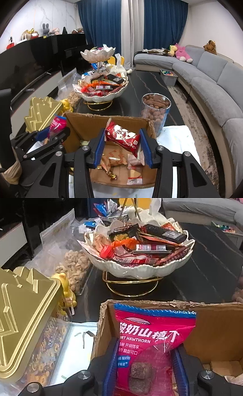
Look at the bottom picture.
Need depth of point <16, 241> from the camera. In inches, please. I'd say 49.5in.
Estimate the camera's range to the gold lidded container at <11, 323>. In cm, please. It's about 20.9cm away.
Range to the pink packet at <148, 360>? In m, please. Estimated at 0.096m.
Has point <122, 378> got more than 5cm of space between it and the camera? yes
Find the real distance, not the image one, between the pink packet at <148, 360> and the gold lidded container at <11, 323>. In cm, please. It comes to 20.5cm.
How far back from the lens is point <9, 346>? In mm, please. Maybe 194mm.
